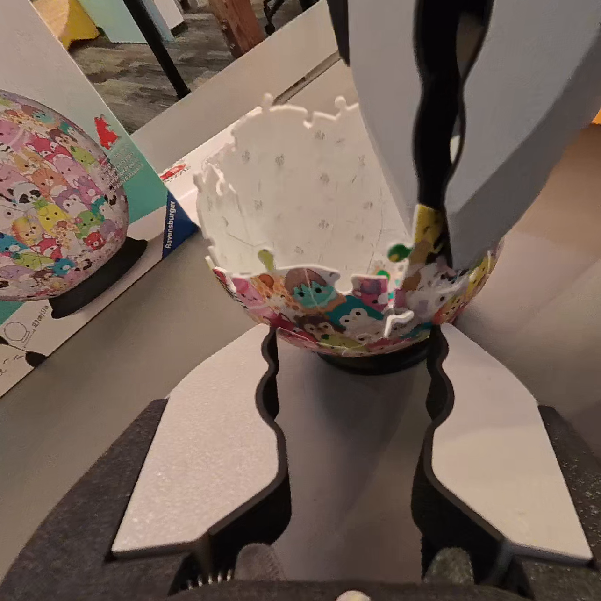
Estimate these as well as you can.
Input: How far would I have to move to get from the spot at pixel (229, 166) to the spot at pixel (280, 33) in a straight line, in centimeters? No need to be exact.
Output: 51 centimeters
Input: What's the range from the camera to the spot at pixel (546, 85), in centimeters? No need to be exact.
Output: 7 centimeters
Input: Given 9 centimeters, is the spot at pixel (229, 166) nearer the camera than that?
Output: no
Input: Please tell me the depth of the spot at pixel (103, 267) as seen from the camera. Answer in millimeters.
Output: 307 millimeters
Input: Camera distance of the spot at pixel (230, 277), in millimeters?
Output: 153 millimeters
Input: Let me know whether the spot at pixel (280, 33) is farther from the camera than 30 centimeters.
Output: yes
